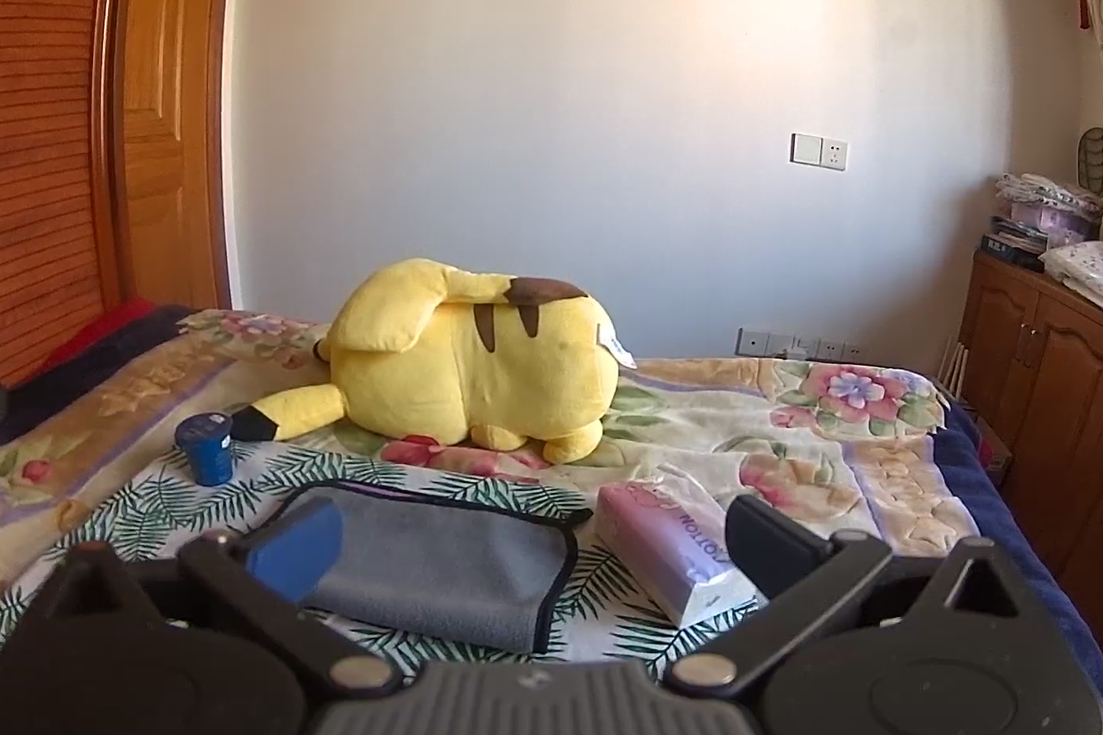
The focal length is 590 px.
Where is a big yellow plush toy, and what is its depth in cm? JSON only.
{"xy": [443, 354], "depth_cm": 72.3}
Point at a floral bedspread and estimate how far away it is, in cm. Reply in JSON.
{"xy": [833, 443], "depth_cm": 76.1}
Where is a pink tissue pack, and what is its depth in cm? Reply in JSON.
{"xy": [671, 549], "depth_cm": 46.0}
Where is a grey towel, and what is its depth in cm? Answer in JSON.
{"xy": [439, 567], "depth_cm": 48.7}
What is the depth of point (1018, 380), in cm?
115.3
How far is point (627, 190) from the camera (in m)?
1.598
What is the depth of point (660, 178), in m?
1.566
